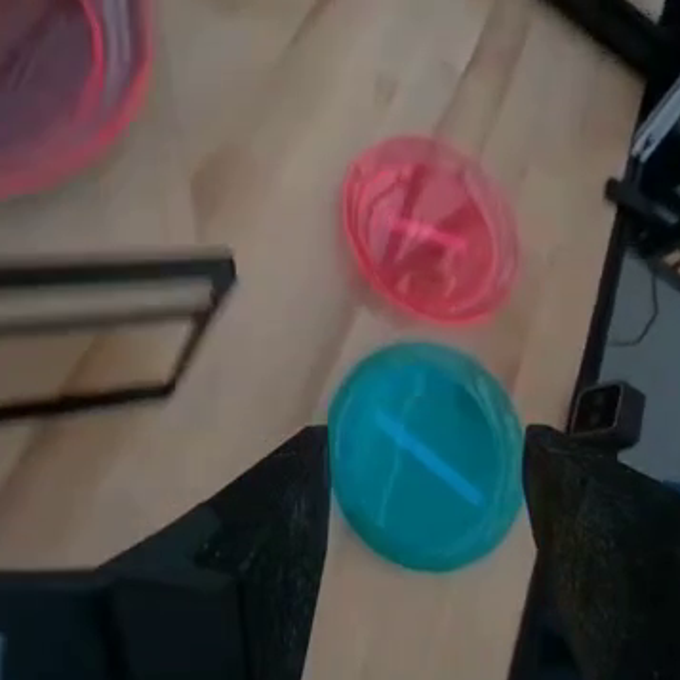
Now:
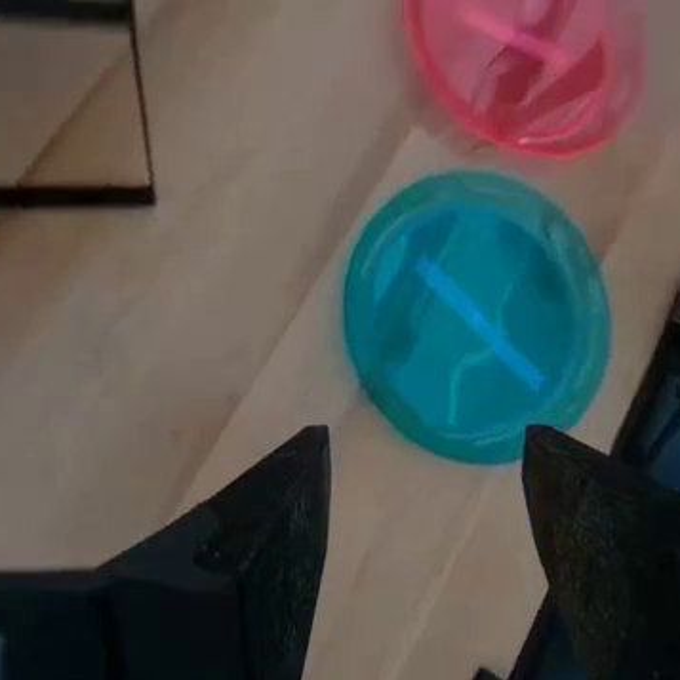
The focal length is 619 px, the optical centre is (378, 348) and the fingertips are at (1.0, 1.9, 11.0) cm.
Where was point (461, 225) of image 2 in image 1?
[407, 385]
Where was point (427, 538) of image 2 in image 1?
[412, 640]
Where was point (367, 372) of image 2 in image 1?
[350, 508]
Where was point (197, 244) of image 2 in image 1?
[206, 423]
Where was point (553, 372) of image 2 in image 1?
[488, 491]
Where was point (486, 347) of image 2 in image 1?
[438, 478]
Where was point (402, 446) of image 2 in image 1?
[383, 566]
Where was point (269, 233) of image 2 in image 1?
[261, 407]
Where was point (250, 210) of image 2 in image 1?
[245, 390]
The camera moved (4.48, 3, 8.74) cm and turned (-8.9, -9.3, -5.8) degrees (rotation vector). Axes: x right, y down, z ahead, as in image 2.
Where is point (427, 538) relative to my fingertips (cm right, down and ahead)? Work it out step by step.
Match in image 1: (412, 640)
Lens distortion: small
Without the rotation = (412, 640) rotated by (8.9, 9.3, 5.8) degrees = (485, 540)
Shift in x = 485 − 427 = 58 px
Pixels from centre = 485 − 378 = 107 px
Depth = (focal length × move right − pixels from centre × move ahead) ÷ shift = (619 × 4.48 − 107 × 8.74) ÷ 58 = (2773.12 − 935.18) ÷ 58 = 1837.94 ÷ 58 = 31.7 cm
Right of the camera = (x − centre x) × depth ÷ focal length = (427 − 378) × 31.7 ÷ 619 = 2.5 cm
Down from the camera = (y − centre y) × depth ÷ focal length = (538 − 348) × 31.7 ÷ 619 = 9.7 cm
Offset = (right, down, depth) − fingertips = (2.5, 9.7, 31.7) − (1.0, 1.9, 11.0) = (1.5, 7.8, 20.7) cm
If I closed now, would that point be between the fingertips? no
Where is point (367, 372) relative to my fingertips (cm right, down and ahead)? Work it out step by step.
Match in image 1: (350, 508)
Lens distortion: small
Without the rotation = (350, 508) rotated by (8.9, 9.3, 5.8) degrees = (439, 411)
Shift in x = 439 − 367 = 72 px
Pixels from centre = 439 − 378 = 61 px
Depth = (focal length × move right − pixels from centre × move ahead) ÷ shift = (619 × 4.48 − 61 × 8.74) ÷ 72 = (2773.12 − 533.14) ÷ 72 = 2239.98 ÷ 72 = 31.1 cm
Right of the camera = (x − centre x) × depth ÷ focal length = (367 − 378) × 31.1 ÷ 619 = -0.6 cm
Down from the camera = (y − centre y) × depth ÷ focal length = (372 − 348) × 31.1 ÷ 619 = 1.2 cm
Offset = (right, down, depth) − fingertips = (-0.6, 1.2, 31.1) − (1.0, 1.9, 11.0) = (-1.6, -0.7, 20.1) cm
If I closed now, would that point be between the fingertips? no
